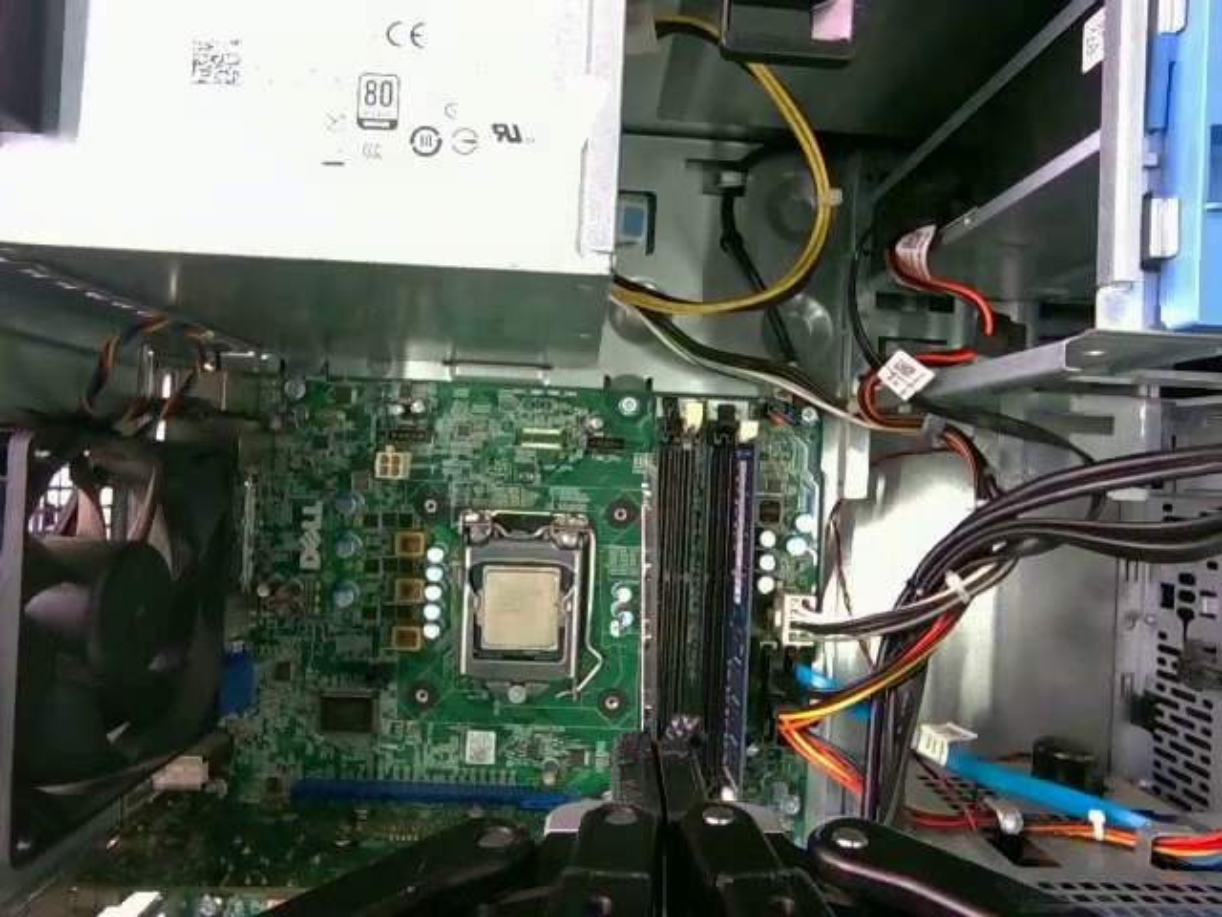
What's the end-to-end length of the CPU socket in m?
0.070 m
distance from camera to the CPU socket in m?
0.295 m
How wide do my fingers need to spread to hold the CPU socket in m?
0.050 m
